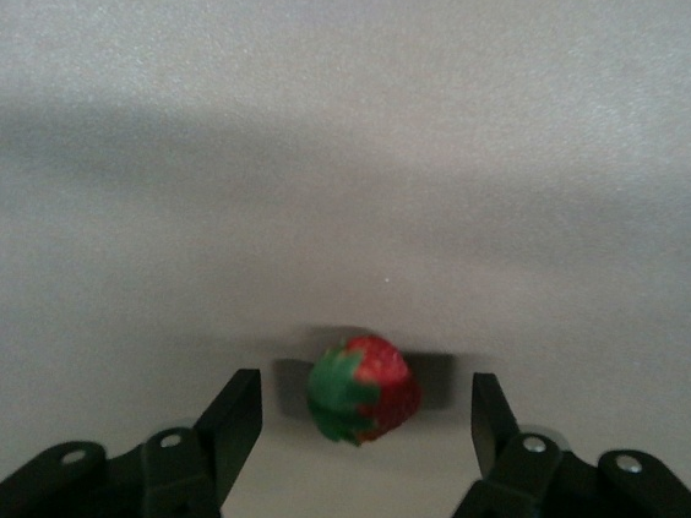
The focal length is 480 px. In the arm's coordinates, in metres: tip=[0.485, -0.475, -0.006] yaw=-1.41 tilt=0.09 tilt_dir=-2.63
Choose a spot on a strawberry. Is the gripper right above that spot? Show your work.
Strawberry: at (363, 388)
Spot straight below the gripper: (366, 408)
Gap right in the image ≈ 0.000 m
Gap up in the image ≈ 0.020 m
Image right, in the arm's axes = (cos(yaw), sin(yaw)) = (cos(-1.41), sin(-1.41)) = (0.160, -0.987)
Image up, in the arm's axes = (-sin(yaw), cos(yaw)) = (0.987, 0.160)
Move = gap right × image right + gap up × image up = 0.000 × (0.160, -0.987) + 0.020 × (0.987, 0.160) = (0.020, 0.003) m
Goal = tip + move = (0.485, -0.475) + (0.020, 0.003) = (0.505, -0.472) m
Distance to move = √(0.020² + 0.003²) = 0.02022 m
Lined up (within 0.02 m)? 0.02022 ≥ 0.02, so no
